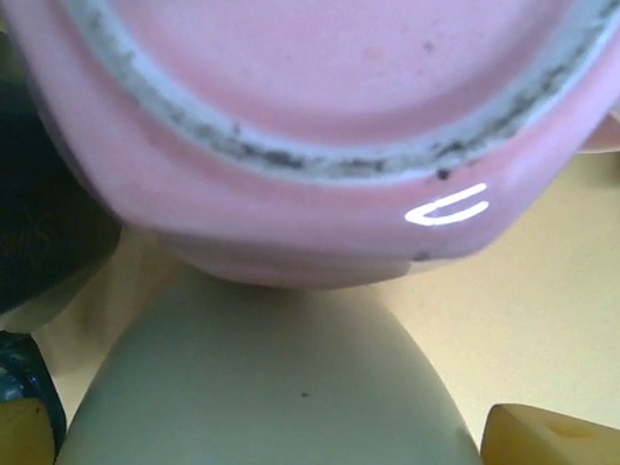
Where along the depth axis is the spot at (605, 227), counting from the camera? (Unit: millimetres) 163 mm
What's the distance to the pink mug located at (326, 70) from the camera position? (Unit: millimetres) 41 mm
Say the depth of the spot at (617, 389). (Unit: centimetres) 16.9 cm
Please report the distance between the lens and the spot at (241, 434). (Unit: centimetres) 6.0 cm
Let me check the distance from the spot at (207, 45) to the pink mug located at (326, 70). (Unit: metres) 0.009 m
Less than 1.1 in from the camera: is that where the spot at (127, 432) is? No
